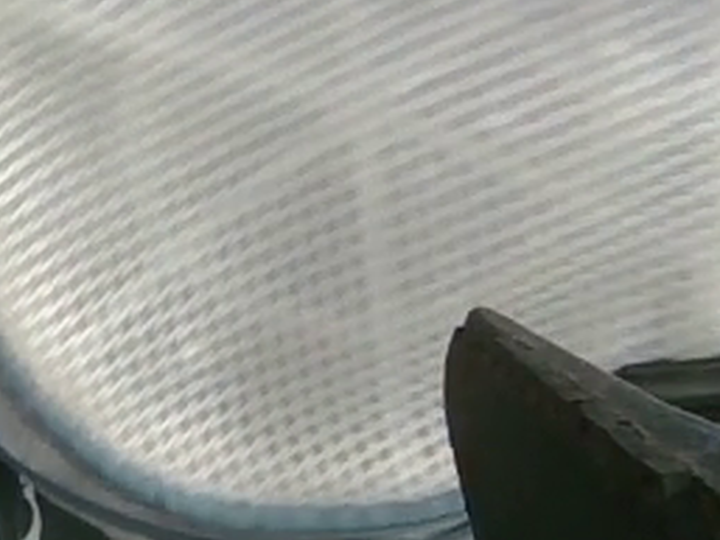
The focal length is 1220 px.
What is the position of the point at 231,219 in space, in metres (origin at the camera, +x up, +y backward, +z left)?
(0.009, -0.217, 0.024)

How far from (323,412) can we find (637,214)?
0.218ft

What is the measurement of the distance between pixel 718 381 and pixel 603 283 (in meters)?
0.03

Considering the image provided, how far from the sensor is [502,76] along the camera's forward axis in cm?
21.6

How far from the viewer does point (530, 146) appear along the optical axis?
220 mm

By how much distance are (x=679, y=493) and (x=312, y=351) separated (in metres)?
0.13

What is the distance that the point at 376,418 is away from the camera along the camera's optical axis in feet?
0.76

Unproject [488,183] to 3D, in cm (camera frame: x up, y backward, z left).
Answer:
(1.6, -22.1, -2.1)

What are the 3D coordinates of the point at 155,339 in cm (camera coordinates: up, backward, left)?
(-1.3, -22.0, 3.8)

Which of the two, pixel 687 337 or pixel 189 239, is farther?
pixel 687 337

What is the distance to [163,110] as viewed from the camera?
20.6cm

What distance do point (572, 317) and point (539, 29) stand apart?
0.175ft

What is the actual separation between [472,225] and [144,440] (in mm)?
71

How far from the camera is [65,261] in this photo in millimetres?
210

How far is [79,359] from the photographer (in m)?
0.22

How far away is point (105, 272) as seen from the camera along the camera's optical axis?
8.41 inches

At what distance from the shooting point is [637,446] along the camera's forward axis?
10.7cm

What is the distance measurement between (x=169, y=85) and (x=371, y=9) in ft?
0.12

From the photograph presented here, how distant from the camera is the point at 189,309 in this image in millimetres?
220
